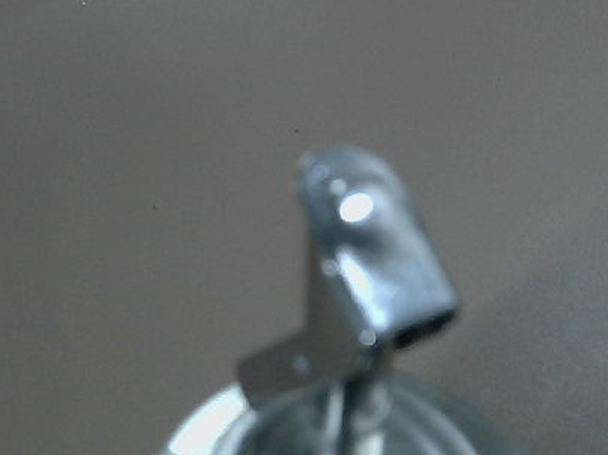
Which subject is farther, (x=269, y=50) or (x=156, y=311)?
(x=269, y=50)

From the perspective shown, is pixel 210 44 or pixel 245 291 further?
pixel 210 44

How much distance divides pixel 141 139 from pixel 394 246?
0.300 meters

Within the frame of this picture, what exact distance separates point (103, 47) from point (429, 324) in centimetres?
37.1

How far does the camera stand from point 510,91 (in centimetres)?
42.5

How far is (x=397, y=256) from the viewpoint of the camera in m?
0.143

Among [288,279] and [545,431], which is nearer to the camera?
[545,431]

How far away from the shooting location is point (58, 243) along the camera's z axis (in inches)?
15.00

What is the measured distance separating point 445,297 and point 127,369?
9.43 inches

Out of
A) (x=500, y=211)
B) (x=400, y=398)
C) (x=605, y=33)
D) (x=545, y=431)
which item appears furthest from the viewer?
(x=605, y=33)

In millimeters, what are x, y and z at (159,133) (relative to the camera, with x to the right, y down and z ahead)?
(-87, -57, 416)

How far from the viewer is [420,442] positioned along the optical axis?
0.694ft

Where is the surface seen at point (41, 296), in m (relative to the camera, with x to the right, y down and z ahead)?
(-0.141, 0.037, 0.365)

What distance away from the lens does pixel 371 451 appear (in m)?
0.191

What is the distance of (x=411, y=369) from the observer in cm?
34.3

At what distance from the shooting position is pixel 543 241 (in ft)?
1.233

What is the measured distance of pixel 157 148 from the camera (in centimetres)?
41.0

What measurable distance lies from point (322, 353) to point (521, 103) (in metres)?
0.304

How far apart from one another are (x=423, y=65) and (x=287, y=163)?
0.357 feet

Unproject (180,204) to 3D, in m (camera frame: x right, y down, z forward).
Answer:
(-0.070, -0.013, 0.391)

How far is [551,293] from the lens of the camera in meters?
0.362

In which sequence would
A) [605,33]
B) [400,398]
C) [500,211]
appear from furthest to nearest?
[605,33] → [500,211] → [400,398]

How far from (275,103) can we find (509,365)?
201 millimetres
